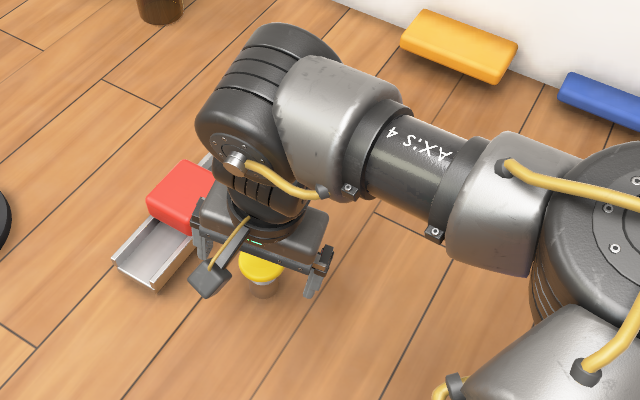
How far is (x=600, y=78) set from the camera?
921 millimetres

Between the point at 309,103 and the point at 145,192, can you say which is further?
the point at 145,192

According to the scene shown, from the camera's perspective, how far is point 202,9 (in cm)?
105.3

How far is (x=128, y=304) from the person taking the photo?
0.718m

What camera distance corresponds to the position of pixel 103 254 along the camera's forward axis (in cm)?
75.6

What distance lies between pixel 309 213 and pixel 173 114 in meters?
0.436

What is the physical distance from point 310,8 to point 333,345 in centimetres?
62.8

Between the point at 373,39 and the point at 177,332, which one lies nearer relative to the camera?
the point at 177,332

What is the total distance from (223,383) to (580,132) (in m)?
0.639

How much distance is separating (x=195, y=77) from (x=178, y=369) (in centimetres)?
47.4

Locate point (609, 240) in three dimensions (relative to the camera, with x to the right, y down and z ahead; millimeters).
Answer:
(123, 17, 256)

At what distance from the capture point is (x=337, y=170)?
1.119ft

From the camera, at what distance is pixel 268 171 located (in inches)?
14.20

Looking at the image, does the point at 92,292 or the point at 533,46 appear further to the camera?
the point at 533,46

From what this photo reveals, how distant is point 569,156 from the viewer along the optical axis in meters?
0.301

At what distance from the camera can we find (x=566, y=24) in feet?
2.915

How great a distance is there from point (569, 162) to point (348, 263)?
0.487 metres

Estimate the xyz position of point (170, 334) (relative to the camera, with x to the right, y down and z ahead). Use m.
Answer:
(-0.173, 0.156, 0.698)

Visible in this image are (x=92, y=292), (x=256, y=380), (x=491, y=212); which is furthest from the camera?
(x=92, y=292)

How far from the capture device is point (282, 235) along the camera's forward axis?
1.678 ft

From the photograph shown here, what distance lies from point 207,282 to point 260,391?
23.5 centimetres

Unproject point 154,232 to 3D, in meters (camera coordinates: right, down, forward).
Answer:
(-0.208, 0.041, 0.758)

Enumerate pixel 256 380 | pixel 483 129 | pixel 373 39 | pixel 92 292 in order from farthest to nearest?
pixel 373 39
pixel 483 129
pixel 92 292
pixel 256 380
